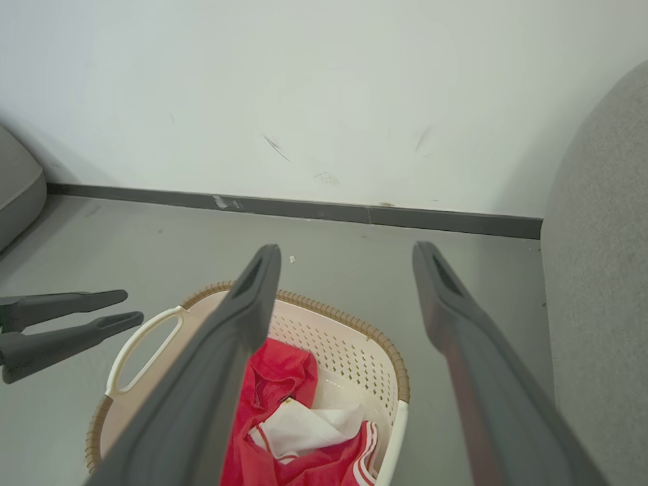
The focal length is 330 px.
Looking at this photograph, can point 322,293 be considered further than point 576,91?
Yes

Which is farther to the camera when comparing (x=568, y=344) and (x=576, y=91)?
(x=576, y=91)

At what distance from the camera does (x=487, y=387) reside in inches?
2.56

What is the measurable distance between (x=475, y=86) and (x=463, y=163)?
11.2cm

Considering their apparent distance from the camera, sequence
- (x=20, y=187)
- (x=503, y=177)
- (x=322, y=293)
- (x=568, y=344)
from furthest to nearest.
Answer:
(x=20, y=187) → (x=322, y=293) → (x=503, y=177) → (x=568, y=344)

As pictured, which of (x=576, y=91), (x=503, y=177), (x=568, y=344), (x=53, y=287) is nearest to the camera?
(x=568, y=344)

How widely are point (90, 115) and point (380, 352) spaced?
0.751 m

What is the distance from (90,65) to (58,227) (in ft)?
1.643

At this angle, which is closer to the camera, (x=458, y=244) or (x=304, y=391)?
(x=304, y=391)

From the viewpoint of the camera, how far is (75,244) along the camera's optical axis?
2.690 ft

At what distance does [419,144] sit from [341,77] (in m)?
0.142

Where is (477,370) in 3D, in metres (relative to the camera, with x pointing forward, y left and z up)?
(0.068, -0.031, -0.026)

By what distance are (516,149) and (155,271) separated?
672 millimetres

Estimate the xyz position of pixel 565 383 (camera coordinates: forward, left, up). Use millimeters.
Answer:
(264, -193, -112)

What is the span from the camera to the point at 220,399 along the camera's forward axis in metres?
0.068

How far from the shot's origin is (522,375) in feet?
0.215

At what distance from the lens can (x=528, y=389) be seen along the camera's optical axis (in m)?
0.063

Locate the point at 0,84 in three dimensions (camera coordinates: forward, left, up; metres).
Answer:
(0.727, 0.719, 0.354)

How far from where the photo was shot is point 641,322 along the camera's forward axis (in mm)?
178

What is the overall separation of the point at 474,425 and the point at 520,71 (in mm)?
421

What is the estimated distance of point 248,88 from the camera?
20.26 inches

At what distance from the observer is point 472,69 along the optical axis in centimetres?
38.3

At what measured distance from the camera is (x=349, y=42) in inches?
16.13
